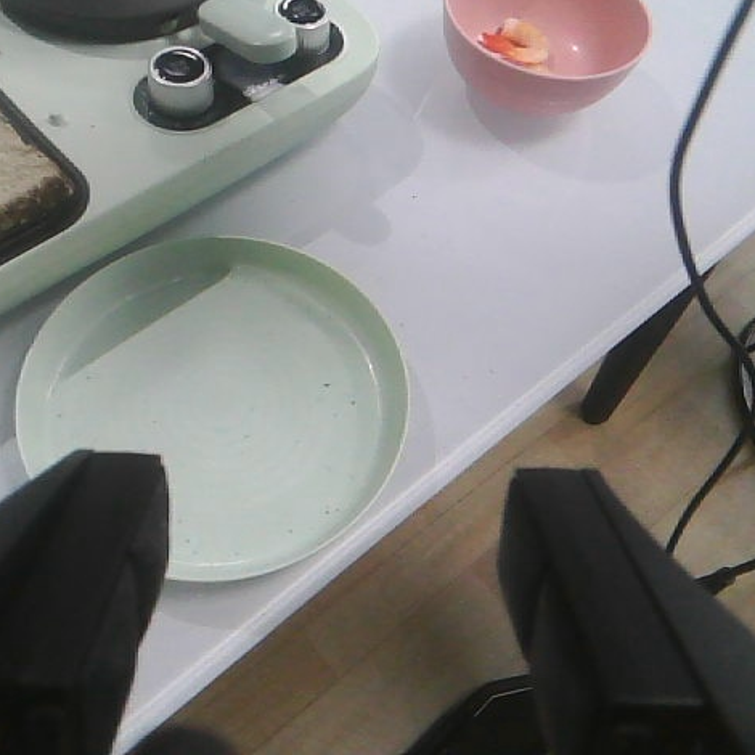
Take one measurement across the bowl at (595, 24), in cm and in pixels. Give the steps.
Physical size ~ 12.2 cm
Edge pixels: (448, 49), (644, 49)
Size in the image = 644 - 448 = 196 px
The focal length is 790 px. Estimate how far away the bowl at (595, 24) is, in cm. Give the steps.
Depth = focal length * physical size / size in the image = 790 * 12.2 / 196 = 49.2 cm
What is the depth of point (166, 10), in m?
0.436
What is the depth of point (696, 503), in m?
1.284
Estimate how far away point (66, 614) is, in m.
0.081
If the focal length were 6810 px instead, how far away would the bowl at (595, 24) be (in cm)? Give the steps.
Depth = focal length * physical size / size in the image = 6810 * 12.2 / 196 = 423.9 cm
